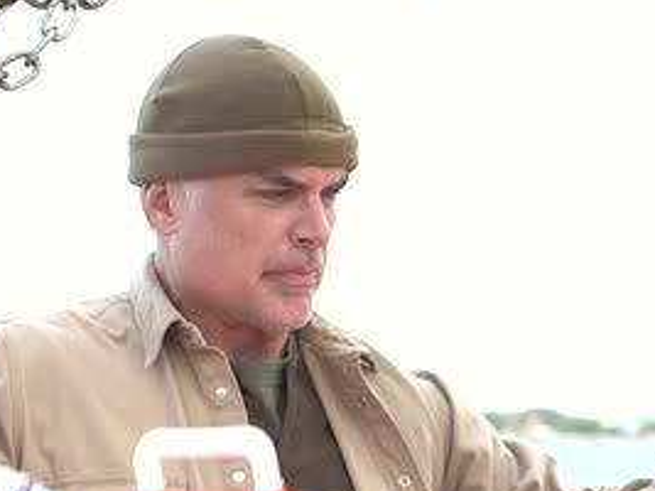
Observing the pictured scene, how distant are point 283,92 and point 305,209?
5.5 inches

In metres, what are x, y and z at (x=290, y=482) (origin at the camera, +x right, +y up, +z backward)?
(-0.04, -0.28, -2.11)

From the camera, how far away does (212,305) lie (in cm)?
215

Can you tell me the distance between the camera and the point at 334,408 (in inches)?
84.9

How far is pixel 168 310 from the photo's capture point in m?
2.08

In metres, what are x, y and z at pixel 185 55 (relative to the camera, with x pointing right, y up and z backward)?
(-0.17, 0.23, -2.18)

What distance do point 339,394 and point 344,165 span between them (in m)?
0.27

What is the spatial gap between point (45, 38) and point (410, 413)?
68 centimetres

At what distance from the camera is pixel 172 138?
84.5 inches

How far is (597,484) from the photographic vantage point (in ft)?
7.12

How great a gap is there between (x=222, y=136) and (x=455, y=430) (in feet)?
1.58

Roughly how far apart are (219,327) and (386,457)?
0.83 ft

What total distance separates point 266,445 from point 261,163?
74 cm

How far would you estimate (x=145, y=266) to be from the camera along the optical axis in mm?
2192

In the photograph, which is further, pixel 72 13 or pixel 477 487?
pixel 477 487

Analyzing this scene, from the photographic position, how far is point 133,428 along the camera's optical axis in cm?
200

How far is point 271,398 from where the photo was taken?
7.14 feet

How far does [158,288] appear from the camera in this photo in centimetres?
215

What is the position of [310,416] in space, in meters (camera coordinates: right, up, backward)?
(-0.02, -0.20, -2.17)
